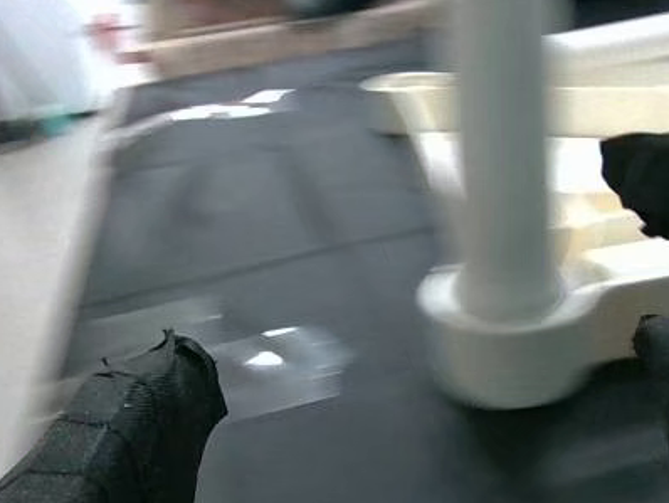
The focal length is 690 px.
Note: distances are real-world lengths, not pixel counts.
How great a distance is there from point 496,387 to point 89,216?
1.120 ft

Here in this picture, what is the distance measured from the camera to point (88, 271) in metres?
0.40

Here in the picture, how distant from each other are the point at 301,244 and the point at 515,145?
0.21 meters

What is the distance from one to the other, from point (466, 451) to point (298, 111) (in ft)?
1.48

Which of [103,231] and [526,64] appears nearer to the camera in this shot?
[526,64]

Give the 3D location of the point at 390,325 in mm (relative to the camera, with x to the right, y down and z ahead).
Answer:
(26, 34, 305)

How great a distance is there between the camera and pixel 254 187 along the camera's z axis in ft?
1.58

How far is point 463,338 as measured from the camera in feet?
0.75

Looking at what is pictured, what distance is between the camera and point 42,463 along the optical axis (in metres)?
0.07

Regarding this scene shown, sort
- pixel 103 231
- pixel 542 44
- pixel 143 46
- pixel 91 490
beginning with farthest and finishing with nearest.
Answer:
1. pixel 143 46
2. pixel 103 231
3. pixel 542 44
4. pixel 91 490

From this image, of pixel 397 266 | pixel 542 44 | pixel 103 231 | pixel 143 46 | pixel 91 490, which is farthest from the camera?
pixel 143 46

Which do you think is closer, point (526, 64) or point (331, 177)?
point (526, 64)

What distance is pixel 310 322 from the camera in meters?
0.32

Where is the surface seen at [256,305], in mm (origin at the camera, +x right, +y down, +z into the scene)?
(-38, 27, 340)

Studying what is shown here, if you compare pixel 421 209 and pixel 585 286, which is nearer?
pixel 585 286

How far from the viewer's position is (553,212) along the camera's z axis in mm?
208

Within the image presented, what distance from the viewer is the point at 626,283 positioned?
230 millimetres

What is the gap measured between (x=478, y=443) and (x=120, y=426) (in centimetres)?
17.1

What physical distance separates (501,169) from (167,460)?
143mm

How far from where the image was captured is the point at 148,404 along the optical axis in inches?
3.23

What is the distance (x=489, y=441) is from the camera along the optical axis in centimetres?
22.4

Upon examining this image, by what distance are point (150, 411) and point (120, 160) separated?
1.726ft

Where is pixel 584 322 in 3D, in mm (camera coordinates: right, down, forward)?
(80, 23, 213)
